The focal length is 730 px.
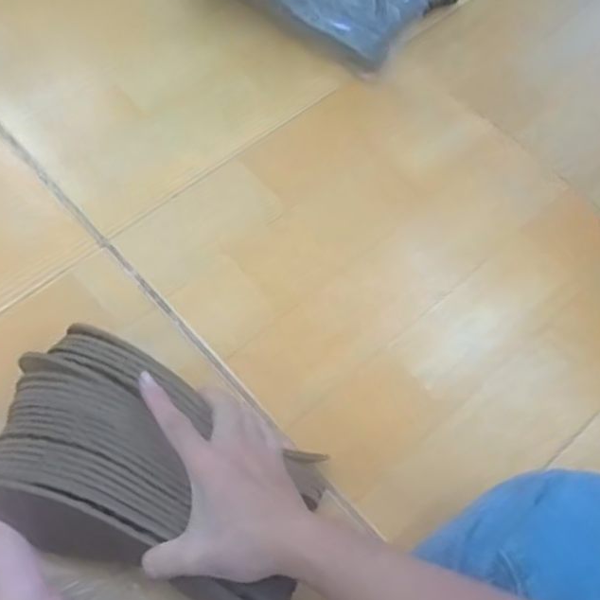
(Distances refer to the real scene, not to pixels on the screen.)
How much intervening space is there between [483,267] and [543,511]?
305mm

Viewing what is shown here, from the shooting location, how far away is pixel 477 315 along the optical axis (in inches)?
26.65

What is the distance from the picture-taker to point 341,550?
1.387 ft

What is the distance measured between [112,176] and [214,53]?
18.3 centimetres

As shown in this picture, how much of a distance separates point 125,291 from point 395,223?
0.874ft

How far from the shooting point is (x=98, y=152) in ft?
2.308

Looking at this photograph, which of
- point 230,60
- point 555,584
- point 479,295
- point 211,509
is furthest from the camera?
point 230,60

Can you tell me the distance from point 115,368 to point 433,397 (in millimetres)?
277

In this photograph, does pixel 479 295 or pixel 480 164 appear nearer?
pixel 479 295

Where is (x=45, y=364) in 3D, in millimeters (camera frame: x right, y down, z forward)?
(-190, 48, 524)

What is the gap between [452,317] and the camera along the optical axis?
67.3 centimetres

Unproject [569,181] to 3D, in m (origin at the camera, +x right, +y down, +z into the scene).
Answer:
(0.265, -0.117, 0.768)

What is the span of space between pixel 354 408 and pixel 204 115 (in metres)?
0.326

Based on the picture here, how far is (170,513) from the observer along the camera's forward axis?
46.6 centimetres

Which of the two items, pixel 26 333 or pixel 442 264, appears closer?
pixel 26 333

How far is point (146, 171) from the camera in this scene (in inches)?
27.63

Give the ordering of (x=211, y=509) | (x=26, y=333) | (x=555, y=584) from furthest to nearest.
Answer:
(x=26, y=333) → (x=211, y=509) → (x=555, y=584)

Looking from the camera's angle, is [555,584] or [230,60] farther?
[230,60]

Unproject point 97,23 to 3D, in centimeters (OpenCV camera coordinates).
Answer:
(-22.0, -30.0, 78.0)

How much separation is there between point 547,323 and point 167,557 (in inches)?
16.24

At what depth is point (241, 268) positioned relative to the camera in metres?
0.679

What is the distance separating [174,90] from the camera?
2.439 ft

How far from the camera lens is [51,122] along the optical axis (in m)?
0.710
